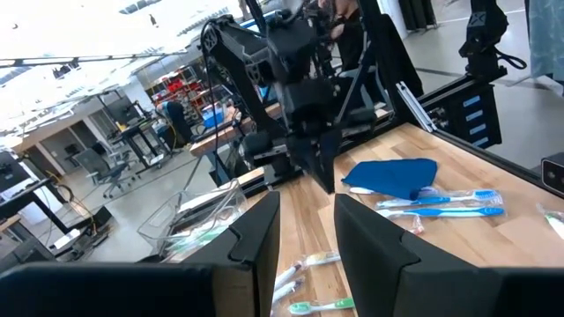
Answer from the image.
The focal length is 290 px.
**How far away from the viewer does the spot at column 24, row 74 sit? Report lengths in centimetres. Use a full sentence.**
The spot at column 24, row 74 is at a depth of 439.7 centimetres.

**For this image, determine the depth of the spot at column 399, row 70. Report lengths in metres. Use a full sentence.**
Seen from the camera, the spot at column 399, row 70 lies at a depth of 0.721 metres.

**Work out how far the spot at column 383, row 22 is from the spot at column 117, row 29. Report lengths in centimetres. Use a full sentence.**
Going straight from the spot at column 383, row 22 to the spot at column 117, row 29 covers 513.0 centimetres.

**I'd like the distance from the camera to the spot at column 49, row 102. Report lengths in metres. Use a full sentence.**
Relative to the camera, the spot at column 49, row 102 sits at a depth of 4.605 metres.

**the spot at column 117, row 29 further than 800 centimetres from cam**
No

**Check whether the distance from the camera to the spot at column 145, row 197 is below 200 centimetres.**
No

